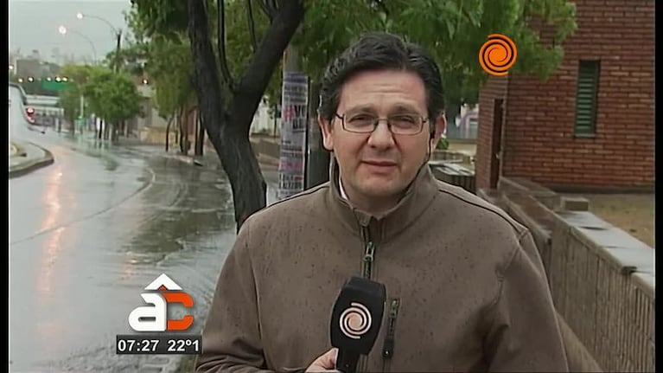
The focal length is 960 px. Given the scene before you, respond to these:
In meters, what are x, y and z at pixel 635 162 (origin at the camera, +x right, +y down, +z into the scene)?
(2.24, -0.18, 7.10)

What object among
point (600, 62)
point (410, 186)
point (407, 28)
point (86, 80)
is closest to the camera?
point (410, 186)

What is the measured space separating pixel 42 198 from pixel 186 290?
22.7ft

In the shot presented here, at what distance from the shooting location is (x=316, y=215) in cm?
171

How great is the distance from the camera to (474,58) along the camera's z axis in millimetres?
3879

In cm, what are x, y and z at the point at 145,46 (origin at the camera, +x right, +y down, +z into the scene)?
(-86, -65, 446)

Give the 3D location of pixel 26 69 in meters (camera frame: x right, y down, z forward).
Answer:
(-1.45, -0.55, 4.57)

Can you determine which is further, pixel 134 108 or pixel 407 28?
pixel 134 108

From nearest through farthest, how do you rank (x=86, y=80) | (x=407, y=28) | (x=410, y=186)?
(x=410, y=186), (x=407, y=28), (x=86, y=80)

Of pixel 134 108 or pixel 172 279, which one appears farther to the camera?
pixel 134 108

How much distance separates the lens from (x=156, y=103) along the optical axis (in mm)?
4879

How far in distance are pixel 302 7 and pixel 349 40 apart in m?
0.27

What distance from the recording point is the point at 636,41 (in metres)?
6.82

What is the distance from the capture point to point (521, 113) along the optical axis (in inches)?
273

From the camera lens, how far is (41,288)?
5.93 meters

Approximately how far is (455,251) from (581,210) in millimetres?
4197

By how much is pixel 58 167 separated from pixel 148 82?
245 inches

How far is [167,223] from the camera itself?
8.09 m

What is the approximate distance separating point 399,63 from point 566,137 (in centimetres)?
562

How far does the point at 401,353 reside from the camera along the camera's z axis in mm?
1604

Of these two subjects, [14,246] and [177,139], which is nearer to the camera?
[177,139]

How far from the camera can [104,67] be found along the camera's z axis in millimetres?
4738

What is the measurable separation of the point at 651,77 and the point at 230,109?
3.89 meters
